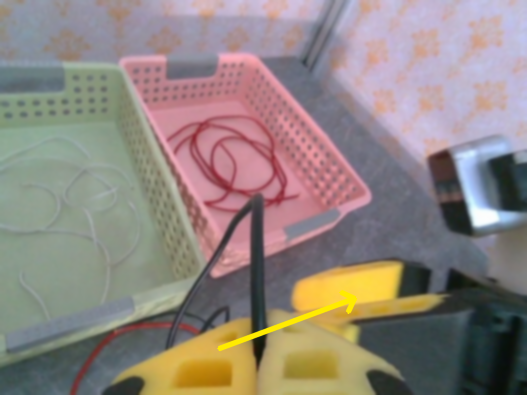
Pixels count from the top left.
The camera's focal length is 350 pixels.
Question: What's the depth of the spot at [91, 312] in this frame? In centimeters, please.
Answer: The spot at [91, 312] sits about 24.6cm away.

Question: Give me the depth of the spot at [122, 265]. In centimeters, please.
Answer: It's about 35.5cm away.

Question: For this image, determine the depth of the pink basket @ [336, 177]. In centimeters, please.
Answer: 46.4cm.

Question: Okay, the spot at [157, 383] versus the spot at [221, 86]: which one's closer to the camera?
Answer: The spot at [157, 383] is nearer.

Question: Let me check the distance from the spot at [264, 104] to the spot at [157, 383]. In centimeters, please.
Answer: That's roughly 51.3cm.

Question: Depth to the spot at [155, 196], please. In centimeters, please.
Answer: It's roughly 37.5cm from the lens.

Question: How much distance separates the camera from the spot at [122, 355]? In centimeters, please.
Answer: Depth: 31.0cm.

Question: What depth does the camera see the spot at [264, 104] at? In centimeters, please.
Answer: Around 54.1cm.

